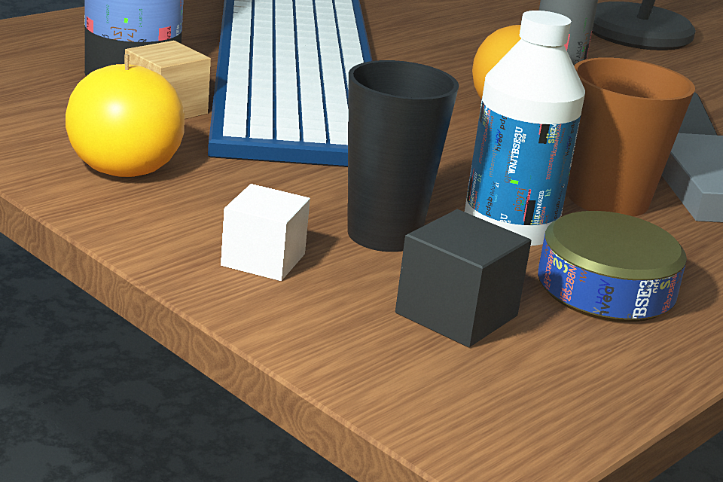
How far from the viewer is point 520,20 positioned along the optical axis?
1278 mm

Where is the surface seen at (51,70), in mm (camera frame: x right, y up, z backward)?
(-247, 136, -1015)

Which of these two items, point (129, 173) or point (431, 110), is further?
point (129, 173)

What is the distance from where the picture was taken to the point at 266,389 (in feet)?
2.179

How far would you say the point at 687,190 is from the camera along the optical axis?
0.900m

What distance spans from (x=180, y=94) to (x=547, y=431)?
430 mm

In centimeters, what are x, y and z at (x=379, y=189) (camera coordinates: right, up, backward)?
(1.1, 3.1, -77.1)

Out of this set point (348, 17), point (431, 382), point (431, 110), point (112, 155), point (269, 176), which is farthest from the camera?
point (348, 17)

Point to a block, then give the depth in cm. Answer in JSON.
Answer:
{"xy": [462, 276], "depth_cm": 68.7}

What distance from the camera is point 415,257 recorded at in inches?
27.70

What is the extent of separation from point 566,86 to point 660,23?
51.6 cm

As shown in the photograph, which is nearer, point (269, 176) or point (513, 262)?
point (513, 262)

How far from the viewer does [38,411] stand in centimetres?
162.9

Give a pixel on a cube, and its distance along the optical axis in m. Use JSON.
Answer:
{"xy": [264, 232], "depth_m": 0.735}

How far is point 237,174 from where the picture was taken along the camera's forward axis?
0.874 meters

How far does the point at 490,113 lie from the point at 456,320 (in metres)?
0.160

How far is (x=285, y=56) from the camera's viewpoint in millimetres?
1052

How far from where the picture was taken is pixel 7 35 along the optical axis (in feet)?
3.541

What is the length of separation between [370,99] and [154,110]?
0.508 feet
